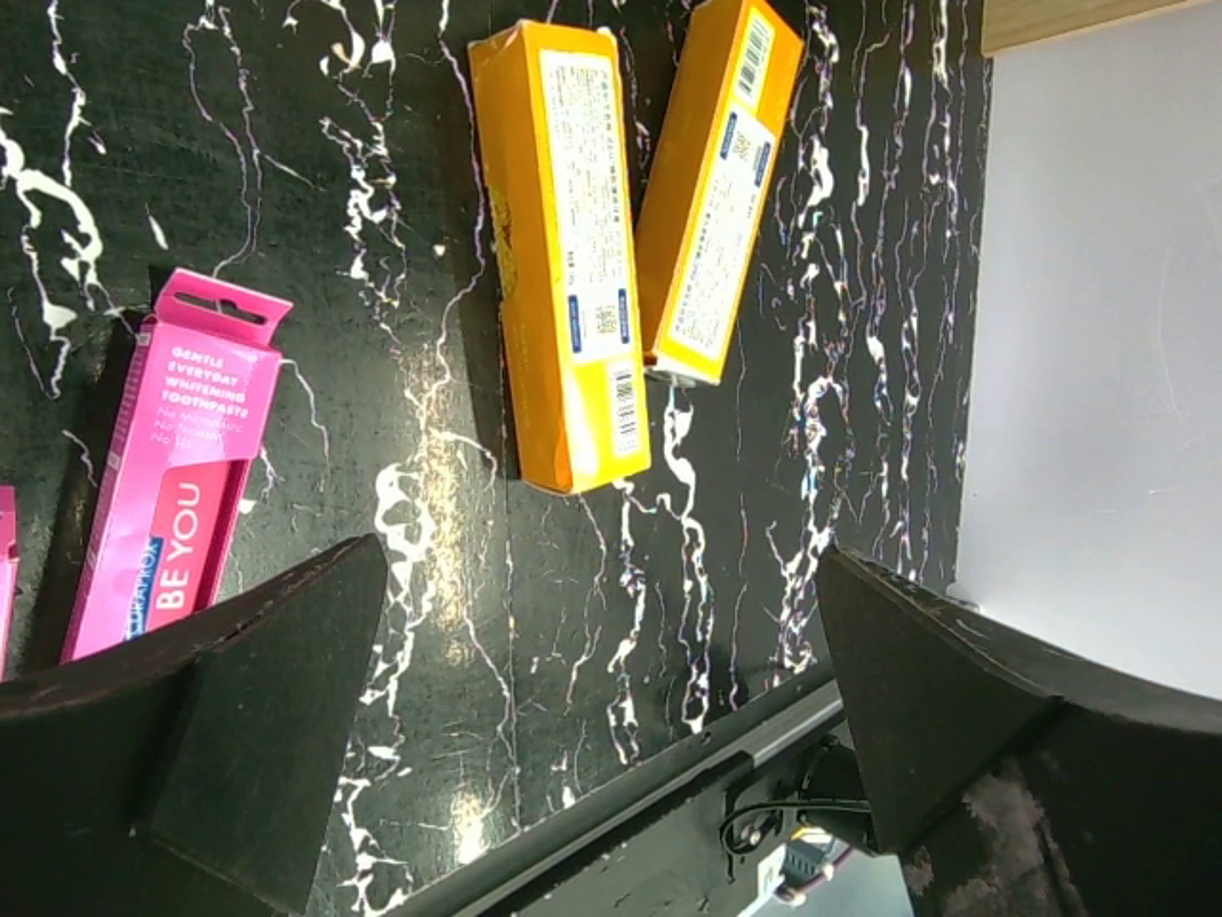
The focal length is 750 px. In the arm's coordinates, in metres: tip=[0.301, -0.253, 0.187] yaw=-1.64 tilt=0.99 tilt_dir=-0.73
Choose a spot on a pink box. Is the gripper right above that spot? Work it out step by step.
Pink box: at (205, 367)
Going straight down, the gripper lands at: (282, 464)
Error right in the picture ≈ -0.034 m
Error up in the picture ≈ 0.036 m
Picture right, in the arm's axes = (cos(yaw), sin(yaw)) = (cos(-1.64), sin(-1.64)) = (-0.069, -0.998)
Picture up, in the arm's axes = (-sin(yaw), cos(yaw)) = (0.998, -0.069)
Move = error right · picture right + error up · picture up = -0.034 · (-0.069, -0.998) + 0.036 · (0.998, -0.069) = (0.038, 0.031) m
Target = tip + move = (0.301, -0.253) + (0.038, 0.031) = (0.339, -0.222) m
Length of the move = √(0.038² + 0.031²) = 0.049 m
Lined up (within 0.02 m)? 0.049 ≥ 0.02, so no
